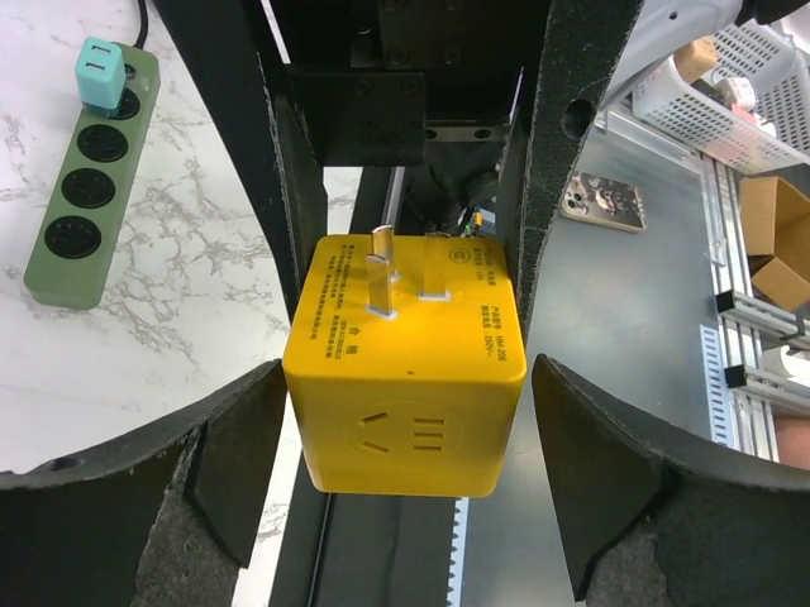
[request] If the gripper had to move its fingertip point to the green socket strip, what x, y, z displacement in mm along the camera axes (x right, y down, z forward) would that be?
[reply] (-258, -56, 224)
